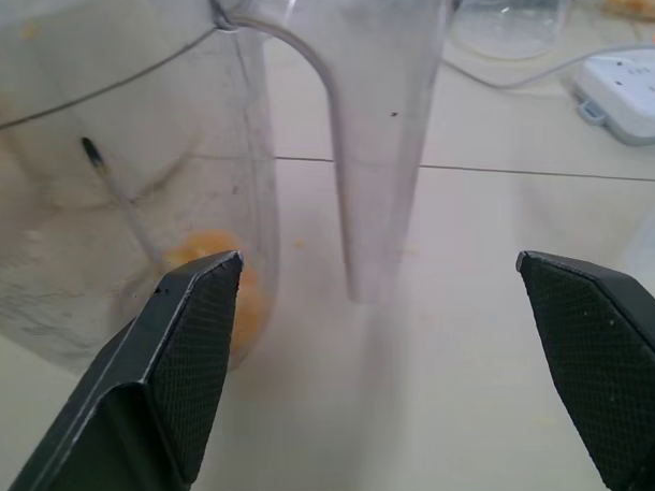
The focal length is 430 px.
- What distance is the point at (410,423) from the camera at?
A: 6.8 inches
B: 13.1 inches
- A
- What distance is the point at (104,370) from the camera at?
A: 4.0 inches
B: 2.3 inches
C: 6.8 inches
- B
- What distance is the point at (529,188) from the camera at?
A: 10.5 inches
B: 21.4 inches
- A
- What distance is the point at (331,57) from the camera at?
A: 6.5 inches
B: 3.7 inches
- B
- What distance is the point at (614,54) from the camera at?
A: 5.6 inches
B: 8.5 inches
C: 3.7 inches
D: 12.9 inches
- D
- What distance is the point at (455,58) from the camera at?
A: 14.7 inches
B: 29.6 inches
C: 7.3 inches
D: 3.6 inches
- A
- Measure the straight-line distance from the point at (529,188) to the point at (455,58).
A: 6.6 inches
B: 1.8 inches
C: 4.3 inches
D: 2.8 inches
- A
